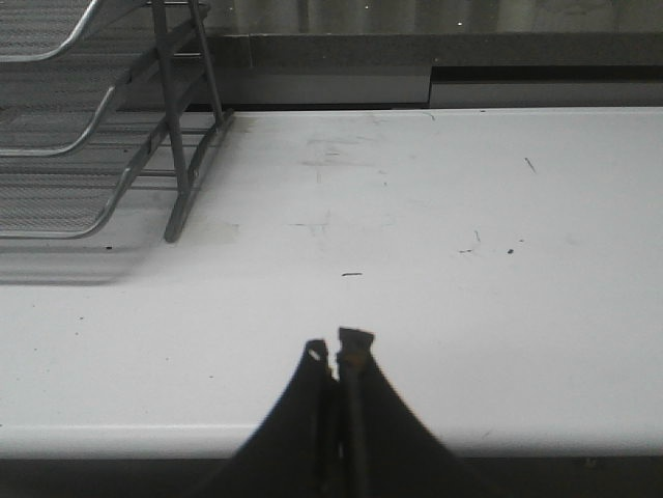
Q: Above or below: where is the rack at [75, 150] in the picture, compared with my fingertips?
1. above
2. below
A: 1. above
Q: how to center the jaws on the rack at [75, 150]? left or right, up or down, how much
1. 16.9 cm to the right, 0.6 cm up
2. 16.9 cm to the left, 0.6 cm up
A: 2. 16.9 cm to the left, 0.6 cm up
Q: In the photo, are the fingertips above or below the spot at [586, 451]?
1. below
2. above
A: 2. above
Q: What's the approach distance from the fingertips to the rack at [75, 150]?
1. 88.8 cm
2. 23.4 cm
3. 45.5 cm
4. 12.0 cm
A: 2. 23.4 cm
